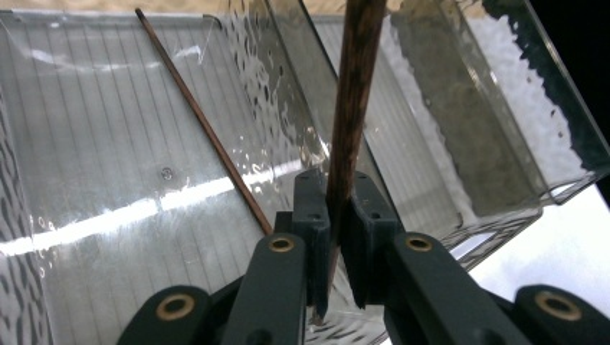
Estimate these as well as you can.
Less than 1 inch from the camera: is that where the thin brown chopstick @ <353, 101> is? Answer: no
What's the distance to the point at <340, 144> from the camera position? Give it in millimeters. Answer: Estimated at 77 millimeters.
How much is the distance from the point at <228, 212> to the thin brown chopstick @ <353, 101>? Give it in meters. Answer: Roughly 0.166 meters in a straight line.
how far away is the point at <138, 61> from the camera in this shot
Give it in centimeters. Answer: Approximately 22.2 centimeters.
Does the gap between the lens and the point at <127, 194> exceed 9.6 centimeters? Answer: yes
